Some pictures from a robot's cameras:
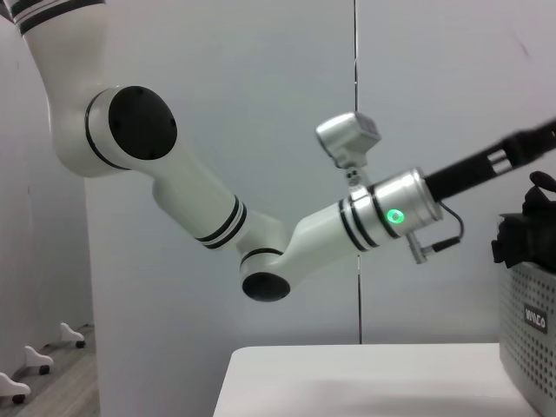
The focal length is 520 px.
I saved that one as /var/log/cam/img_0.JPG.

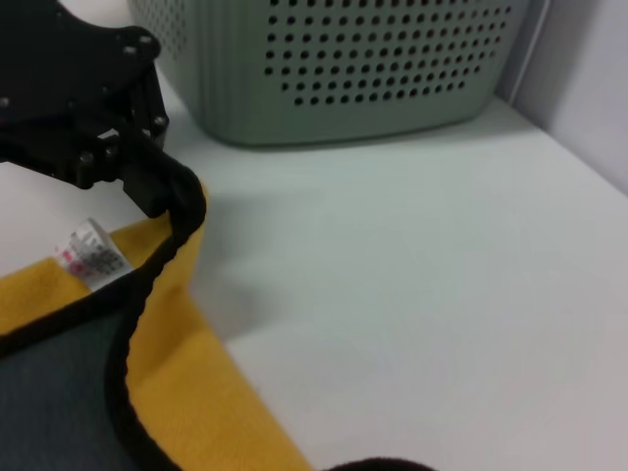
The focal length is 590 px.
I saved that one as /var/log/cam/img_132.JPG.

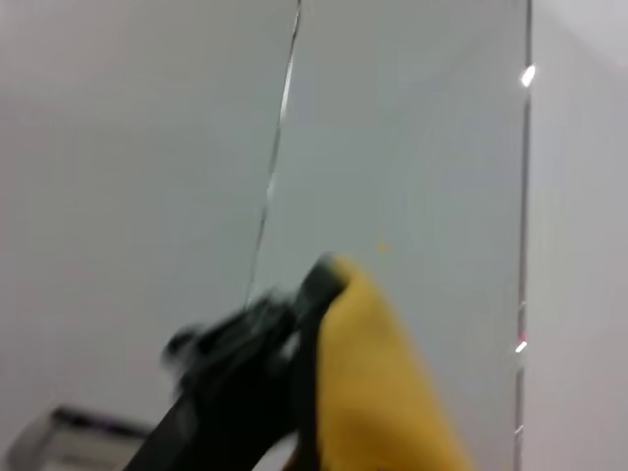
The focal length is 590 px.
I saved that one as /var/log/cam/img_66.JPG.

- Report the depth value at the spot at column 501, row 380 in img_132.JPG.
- 32.3 centimetres
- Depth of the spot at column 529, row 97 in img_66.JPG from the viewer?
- 93.9 centimetres
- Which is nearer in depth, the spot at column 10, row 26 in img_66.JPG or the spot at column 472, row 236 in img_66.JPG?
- the spot at column 10, row 26 in img_66.JPG
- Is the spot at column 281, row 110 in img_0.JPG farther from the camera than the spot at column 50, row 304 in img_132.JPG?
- yep
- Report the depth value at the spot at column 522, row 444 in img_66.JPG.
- 81.5 centimetres
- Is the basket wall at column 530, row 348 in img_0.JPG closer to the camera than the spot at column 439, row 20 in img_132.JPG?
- nope
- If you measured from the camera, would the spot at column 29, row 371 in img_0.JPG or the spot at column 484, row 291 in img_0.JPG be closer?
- the spot at column 484, row 291 in img_0.JPG
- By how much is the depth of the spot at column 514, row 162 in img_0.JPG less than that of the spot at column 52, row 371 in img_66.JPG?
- 18.2 centimetres
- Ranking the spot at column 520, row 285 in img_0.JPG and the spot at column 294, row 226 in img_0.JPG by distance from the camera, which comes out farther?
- the spot at column 294, row 226 in img_0.JPG
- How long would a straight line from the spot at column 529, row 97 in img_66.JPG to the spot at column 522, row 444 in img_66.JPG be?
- 51.9 centimetres
